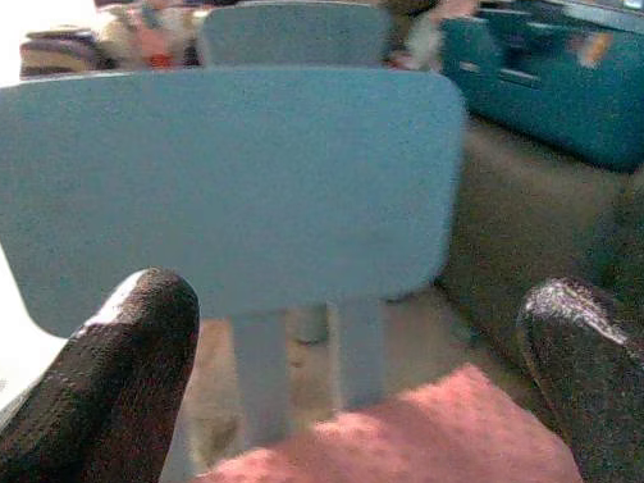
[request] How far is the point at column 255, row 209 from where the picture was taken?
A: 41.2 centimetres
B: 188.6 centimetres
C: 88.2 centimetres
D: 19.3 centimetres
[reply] A
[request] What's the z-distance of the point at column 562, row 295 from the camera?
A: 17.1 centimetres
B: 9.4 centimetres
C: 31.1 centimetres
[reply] B
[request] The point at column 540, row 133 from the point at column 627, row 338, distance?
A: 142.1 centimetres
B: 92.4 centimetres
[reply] B
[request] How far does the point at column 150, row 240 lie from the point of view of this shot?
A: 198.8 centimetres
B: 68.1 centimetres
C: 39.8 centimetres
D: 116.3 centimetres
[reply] C
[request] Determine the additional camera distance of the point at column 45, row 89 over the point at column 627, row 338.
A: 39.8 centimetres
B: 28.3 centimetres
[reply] B
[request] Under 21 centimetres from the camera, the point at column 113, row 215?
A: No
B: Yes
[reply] A
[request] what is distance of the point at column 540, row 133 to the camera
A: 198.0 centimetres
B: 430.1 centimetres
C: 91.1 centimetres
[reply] C
